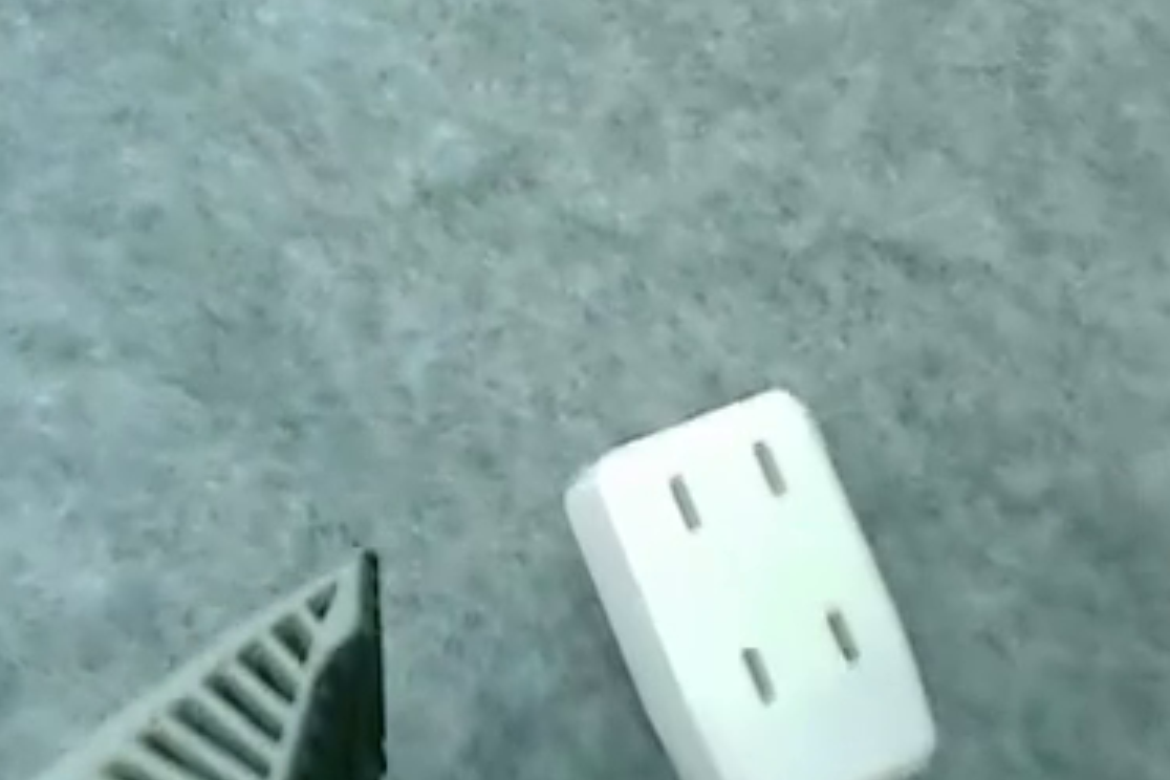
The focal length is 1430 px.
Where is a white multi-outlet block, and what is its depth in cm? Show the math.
Pixel: (731, 558)
Edges: (643, 695), (887, 593)
Span in pixels = sqrt((887 - 643)**2 + (695 - 593)**2) = 264 px
Actual span ~ 2.7 cm
Depth = focal length * actual span / span in pixels = 1430 * 2.7 / 264 = 14.6 cm
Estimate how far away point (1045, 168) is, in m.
0.18
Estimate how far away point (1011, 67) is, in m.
0.18
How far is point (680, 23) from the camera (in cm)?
17.3
